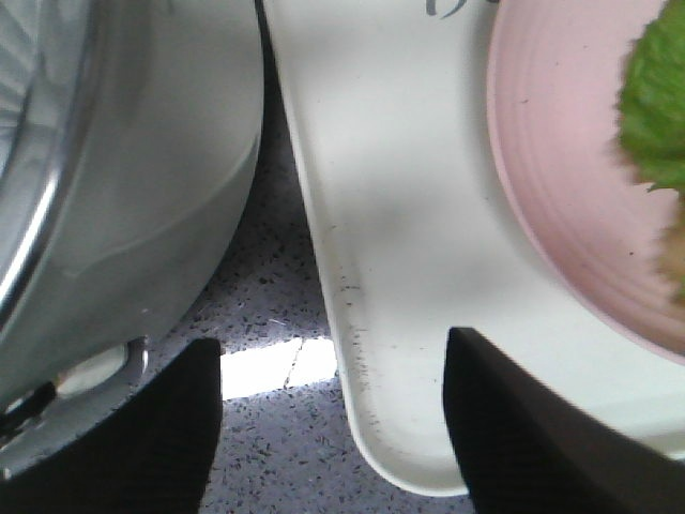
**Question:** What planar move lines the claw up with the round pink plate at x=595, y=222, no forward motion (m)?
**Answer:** right: 0.105 m and up: 0.000 m

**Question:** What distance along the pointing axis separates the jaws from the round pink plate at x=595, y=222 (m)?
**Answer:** 0.092 m

